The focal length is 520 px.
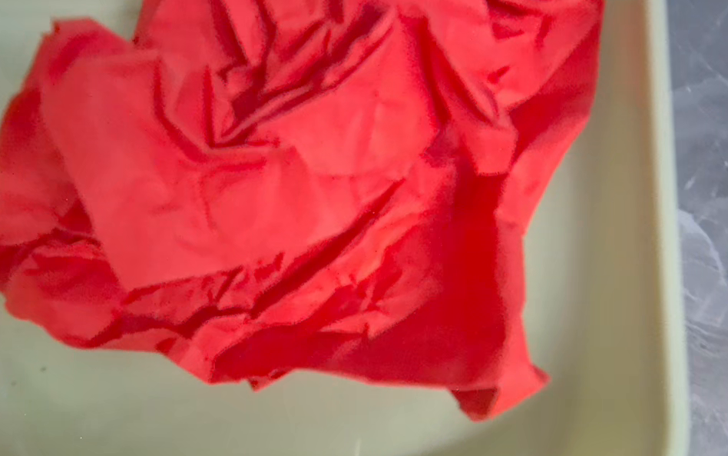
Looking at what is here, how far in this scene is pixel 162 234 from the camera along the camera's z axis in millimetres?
86

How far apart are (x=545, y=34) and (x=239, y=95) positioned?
0.058m

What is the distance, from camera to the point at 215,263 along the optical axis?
3.44 inches

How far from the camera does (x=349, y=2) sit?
100mm

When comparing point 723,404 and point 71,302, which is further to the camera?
point 723,404

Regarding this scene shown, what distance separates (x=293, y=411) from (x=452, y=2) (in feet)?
0.246

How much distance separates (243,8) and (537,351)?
8.0 cm

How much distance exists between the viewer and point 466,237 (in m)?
0.100

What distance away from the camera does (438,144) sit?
102mm

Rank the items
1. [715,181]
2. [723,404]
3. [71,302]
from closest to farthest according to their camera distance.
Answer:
[71,302], [723,404], [715,181]

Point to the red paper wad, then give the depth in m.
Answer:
(276, 178), 0.091 m

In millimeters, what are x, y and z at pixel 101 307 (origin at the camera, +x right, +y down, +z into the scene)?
(-48, 13, 87)

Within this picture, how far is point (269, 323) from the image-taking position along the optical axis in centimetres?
9.0

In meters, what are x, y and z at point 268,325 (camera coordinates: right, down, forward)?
(-0.018, 0.016, 0.090)

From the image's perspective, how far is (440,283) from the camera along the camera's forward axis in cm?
9.8

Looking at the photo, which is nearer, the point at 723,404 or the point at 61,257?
the point at 61,257

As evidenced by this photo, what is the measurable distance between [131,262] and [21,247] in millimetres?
23

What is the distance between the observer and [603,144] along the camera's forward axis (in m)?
0.104
